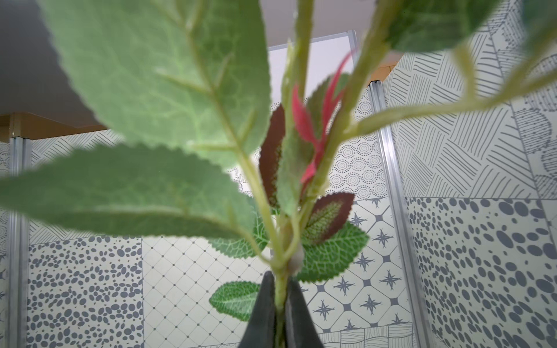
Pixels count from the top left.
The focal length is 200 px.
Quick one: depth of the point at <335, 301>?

The estimated depth of the point at <335, 301> from the camera is 57.5 cm.

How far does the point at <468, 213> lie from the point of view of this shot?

The point at <468, 213> is at a depth of 36.5 cm.

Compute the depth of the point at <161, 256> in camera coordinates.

The point at <161, 256> has a depth from the camera of 61.8 cm.

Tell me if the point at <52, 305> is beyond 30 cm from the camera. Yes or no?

Yes

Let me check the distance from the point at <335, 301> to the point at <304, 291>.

The actual distance between the point at <335, 301> and the point at <304, 291> is close to 9.4 cm.

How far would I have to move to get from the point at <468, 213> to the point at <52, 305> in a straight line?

The direct distance between the point at <468, 213> and the point at <52, 305> works out to 114.7 cm.

